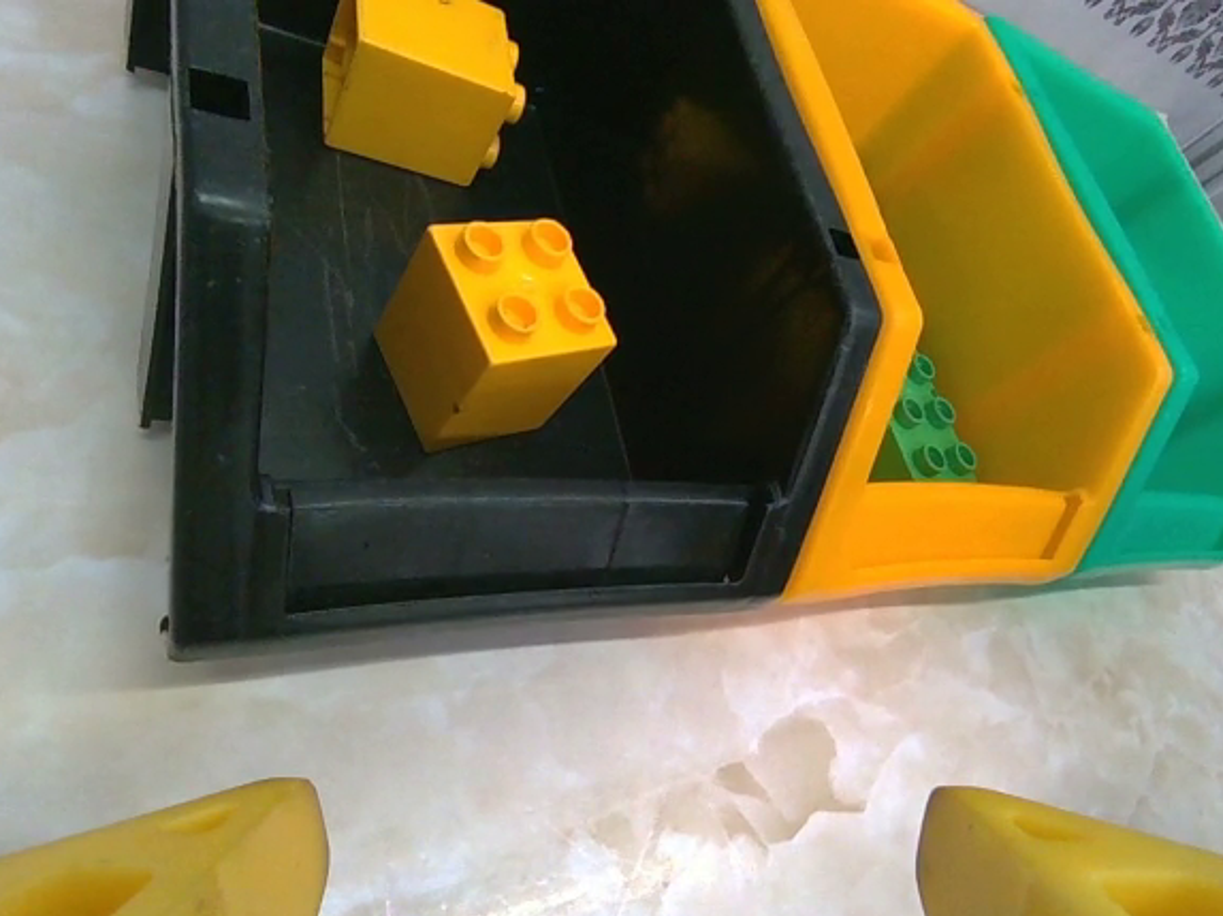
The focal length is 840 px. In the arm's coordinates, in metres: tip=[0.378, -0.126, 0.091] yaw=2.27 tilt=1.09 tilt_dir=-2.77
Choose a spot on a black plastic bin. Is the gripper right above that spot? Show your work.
Black plastic bin: pixel (523, 560)
Going straight down, the gripper lands at: (395, 893)
Error right in the picture ~ 0.004 m
Error up in the picture ~ 0.051 m
Picture right, in the arm's axes = (cos(yaw), sin(yaw)) = (cos(2.27), sin(2.27)) = (-0.644, 0.765)
Picture up, in the arm's axes = (-sin(yaw), cos(yaw)) = (-0.765, -0.644)
Move = error right * picture right + error up * picture up = 0.004 * (-0.644, 0.765) + 0.051 * (-0.765, -0.644) = (-0.042, -0.030) m
New position = tip + move = (0.378, -0.126) + (-0.042, -0.030) = (0.336, -0.156) m
Distance to move = sqrt((-0.042)**2 + (-0.030)**2) = 0.052 m
Lined up (within 0.02 m)? 0.052 >= 0.02, so no
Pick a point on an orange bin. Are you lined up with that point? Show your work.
Orange bin: pixel (950, 278)
Going straight down, the gripper lands at: (395, 893)
Error right in the picture ~ 0.143 m
Error up in the picture ~ 0.192 m
Picture right, in the arm's axes = (cos(yaw), sin(yaw)) = (cos(2.27), sin(2.27)) = (-0.644, 0.765)
Picture up, in the arm's axes = (-sin(yaw), cos(yaw)) = (-0.765, -0.644)
Move = error right * picture right + error up * picture up = 0.143 * (-0.644, 0.765) + 0.192 * (-0.765, -0.644) = (-0.239, -0.014) m
New position = tip + move = (0.378, -0.126) + (-0.239, -0.014) = (0.139, -0.140) m
Distance to move = sqrt((-0.239)**2 + (-0.014)**2) = 0.239 m
Lined up (within 0.02 m)? 0.239 >= 0.02, so no
